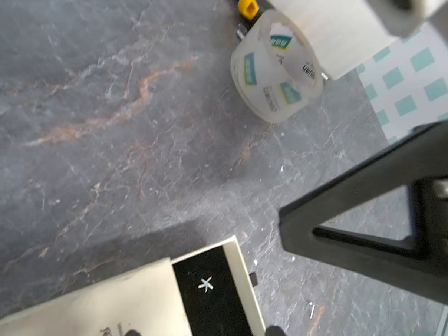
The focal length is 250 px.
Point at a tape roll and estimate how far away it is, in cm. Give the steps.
Position in the image: (277, 77)
Edge pixels: (247, 32), (304, 106)
Size in the image = √((304 − 247)² + (106 − 32)²) = 93 px
Real size ≈ 9.6 cm
Distance from the camera = focal length × real size / size in the image = 250 × 9.6 / 93 = 25.8 cm
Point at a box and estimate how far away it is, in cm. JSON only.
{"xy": [76, 334], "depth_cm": 11.0}
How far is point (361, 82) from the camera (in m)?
0.521
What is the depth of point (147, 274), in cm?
13.3
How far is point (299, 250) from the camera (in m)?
0.129
